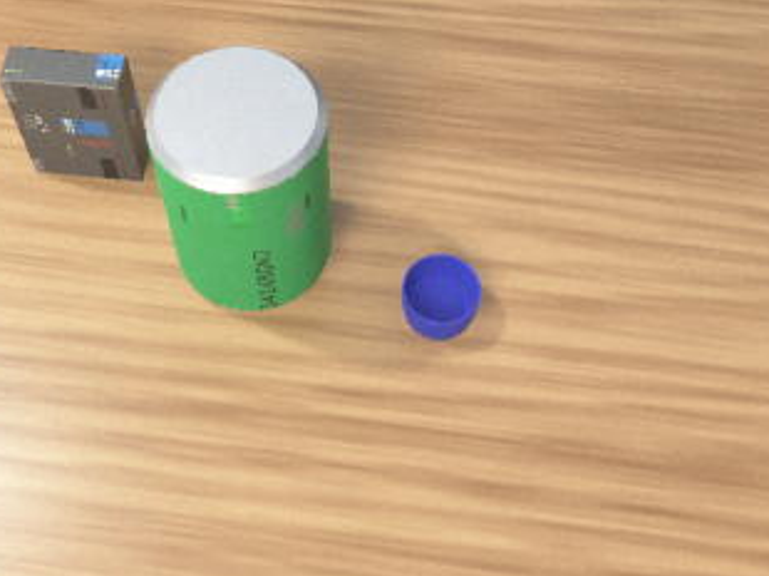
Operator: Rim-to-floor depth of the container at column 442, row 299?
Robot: roughly 1.7 centimetres
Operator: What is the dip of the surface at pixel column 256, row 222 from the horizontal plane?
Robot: roughly 90°
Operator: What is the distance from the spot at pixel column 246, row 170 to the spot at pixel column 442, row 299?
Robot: roughly 13.6 centimetres
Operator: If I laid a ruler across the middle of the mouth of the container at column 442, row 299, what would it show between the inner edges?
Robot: roughly 3.4 centimetres
